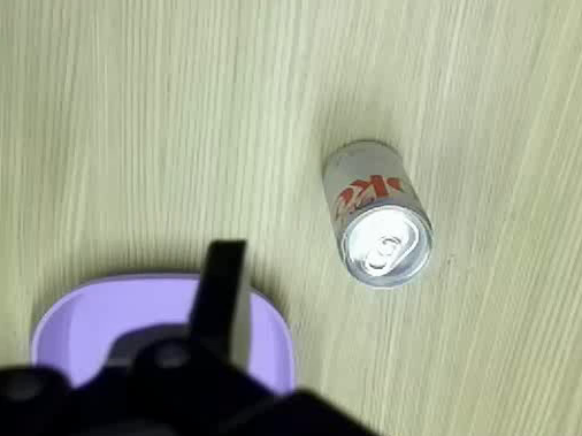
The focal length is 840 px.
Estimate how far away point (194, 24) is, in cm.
53.2
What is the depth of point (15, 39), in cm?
52.8
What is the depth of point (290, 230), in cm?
59.5
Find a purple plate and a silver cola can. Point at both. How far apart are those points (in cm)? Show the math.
Purple plate: at (113, 306), depth ≈ 60.6 cm
Silver cola can: at (380, 220), depth ≈ 47.8 cm
Gap in the image plane ≈ 19.6 cm
Depth gap = 60.6 - 47.8 = 12.8 cm
Distance = sqrt(gap in the image plane^2 + depth gap^2) = sqrt(19.6^2 + 12.8^2) = 23.4 cm
